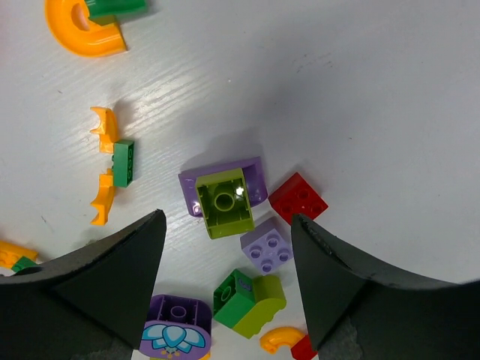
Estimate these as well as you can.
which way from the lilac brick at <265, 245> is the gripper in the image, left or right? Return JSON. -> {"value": "left"}
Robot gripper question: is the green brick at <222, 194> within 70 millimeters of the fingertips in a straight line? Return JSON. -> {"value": true}
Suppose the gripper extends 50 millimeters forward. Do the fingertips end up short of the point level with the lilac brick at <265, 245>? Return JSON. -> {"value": false}
